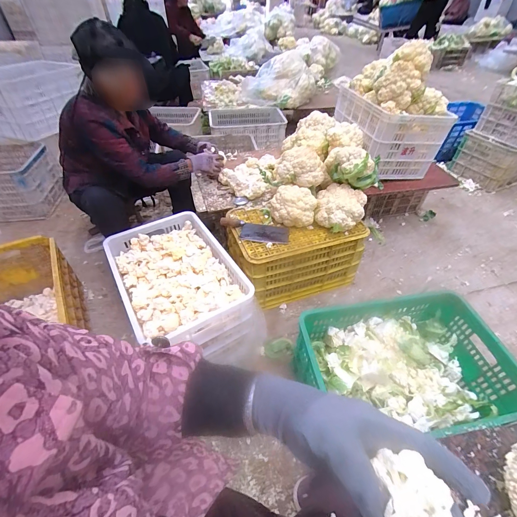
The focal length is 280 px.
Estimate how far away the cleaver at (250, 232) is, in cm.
103.9
